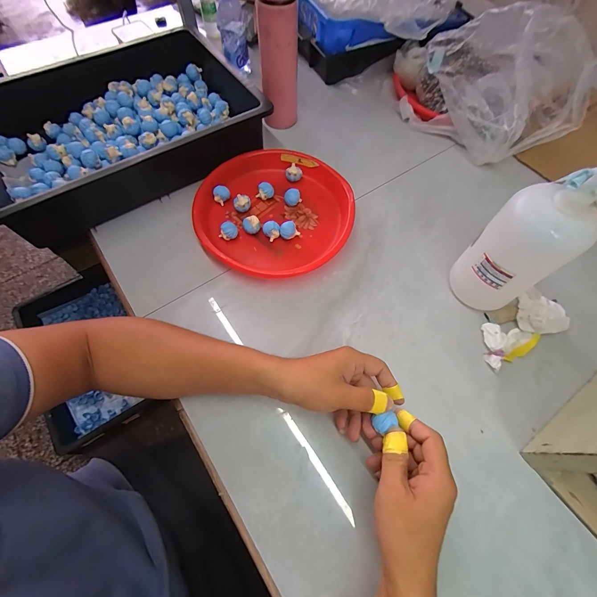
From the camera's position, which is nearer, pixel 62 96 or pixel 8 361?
pixel 8 361

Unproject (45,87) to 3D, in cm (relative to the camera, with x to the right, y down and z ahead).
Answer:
(-44.9, -37.4, 54.9)

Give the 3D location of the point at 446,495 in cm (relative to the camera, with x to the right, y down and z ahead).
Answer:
(13.4, 17.8, 28.0)

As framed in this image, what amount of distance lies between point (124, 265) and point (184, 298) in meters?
0.108

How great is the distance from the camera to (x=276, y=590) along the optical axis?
12.49 inches

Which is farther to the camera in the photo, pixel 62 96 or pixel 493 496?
pixel 62 96

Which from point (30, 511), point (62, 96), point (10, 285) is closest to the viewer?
point (30, 511)

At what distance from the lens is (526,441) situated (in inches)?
14.97

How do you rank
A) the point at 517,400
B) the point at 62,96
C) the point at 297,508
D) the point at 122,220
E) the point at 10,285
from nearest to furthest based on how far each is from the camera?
the point at 297,508 < the point at 517,400 < the point at 122,220 < the point at 62,96 < the point at 10,285

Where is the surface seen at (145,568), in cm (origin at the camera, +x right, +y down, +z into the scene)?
(-17.3, 30.6, 35.2)

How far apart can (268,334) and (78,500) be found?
0.267 m

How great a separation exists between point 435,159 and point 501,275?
1.053 feet

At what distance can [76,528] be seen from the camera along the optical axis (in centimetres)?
29.2

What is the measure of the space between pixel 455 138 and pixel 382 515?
0.638m

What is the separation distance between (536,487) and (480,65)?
698mm

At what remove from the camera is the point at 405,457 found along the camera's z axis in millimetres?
307

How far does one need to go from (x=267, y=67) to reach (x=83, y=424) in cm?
115.1

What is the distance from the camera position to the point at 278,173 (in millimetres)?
564

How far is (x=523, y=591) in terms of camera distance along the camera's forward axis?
320mm

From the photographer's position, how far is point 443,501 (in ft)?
0.910

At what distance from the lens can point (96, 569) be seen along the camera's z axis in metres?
0.292

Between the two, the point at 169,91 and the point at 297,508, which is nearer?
the point at 297,508

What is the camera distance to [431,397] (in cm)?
40.1
